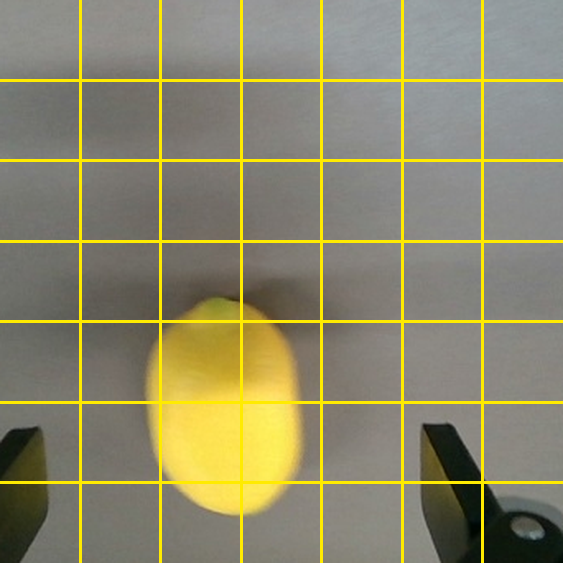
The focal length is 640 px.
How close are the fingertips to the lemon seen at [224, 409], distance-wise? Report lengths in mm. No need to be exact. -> 72 mm
